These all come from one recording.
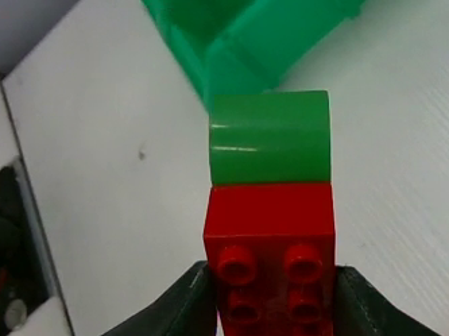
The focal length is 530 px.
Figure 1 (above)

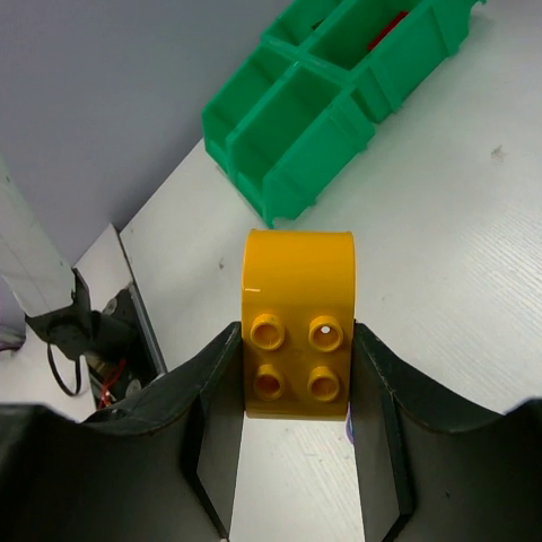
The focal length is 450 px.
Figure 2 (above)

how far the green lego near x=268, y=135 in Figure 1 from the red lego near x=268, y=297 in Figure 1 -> 41 millimetres
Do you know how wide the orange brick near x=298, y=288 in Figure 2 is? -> 31 millimetres
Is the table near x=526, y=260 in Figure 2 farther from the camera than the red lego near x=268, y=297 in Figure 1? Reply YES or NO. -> YES
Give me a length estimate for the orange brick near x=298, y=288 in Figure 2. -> 56 millimetres
